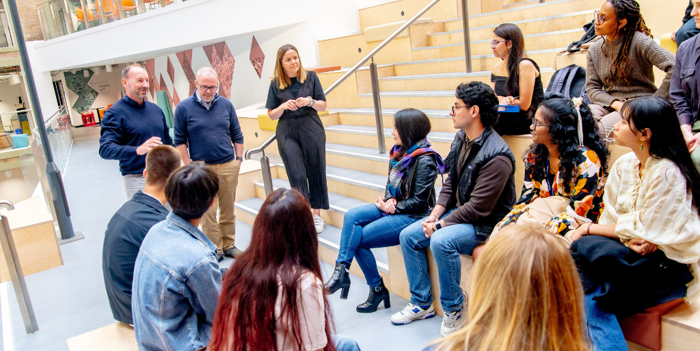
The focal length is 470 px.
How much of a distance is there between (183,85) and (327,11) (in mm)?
6180

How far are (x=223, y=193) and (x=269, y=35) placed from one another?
15.8ft

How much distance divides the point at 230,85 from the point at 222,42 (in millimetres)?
847

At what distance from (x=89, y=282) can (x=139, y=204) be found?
2154mm

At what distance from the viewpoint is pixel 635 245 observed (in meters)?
1.76

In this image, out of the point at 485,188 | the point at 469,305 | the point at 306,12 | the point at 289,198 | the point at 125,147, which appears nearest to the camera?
the point at 469,305

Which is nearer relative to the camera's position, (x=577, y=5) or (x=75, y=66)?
(x=577, y=5)

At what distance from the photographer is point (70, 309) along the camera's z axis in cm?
336

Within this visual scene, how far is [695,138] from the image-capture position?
2.12 meters

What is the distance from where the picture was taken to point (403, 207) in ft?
8.89

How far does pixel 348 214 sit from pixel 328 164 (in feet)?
7.32

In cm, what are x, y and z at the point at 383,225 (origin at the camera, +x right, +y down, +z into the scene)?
(19, 28, 268)

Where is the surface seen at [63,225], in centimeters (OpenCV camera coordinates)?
(-290, 51, 475)

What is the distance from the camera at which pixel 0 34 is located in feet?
40.8

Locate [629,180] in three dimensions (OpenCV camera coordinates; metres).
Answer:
(1.12, 0.02, 1.88)

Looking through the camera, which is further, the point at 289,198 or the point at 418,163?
the point at 418,163

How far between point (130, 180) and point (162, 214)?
1.45m

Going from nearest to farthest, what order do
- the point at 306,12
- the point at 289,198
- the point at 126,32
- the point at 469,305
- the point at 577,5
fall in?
the point at 469,305 < the point at 289,198 < the point at 577,5 < the point at 306,12 < the point at 126,32

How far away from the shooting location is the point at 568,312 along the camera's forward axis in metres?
0.93

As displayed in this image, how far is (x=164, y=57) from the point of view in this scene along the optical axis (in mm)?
13031

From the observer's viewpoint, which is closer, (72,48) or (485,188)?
(485,188)

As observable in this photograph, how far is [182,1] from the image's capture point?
866 cm

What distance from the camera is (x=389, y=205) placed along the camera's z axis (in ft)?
9.04
